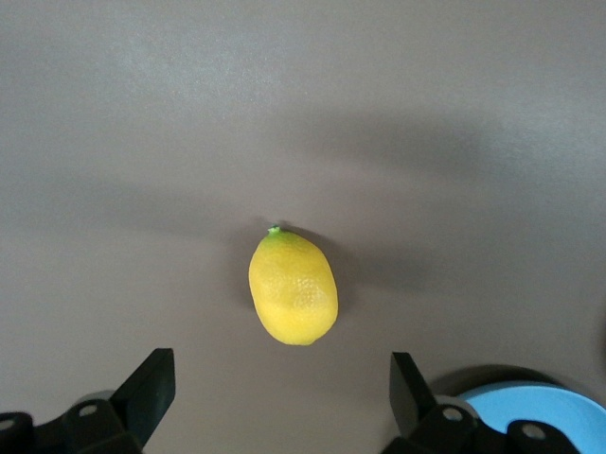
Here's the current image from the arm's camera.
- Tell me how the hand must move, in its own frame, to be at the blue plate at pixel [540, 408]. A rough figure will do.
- 23 centimeters to the right, 12 centimeters down, 16 centimeters forward
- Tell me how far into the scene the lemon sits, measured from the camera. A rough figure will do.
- 25 centimeters
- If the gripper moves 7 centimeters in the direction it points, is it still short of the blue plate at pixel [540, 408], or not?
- Yes
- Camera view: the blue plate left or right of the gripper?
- Right
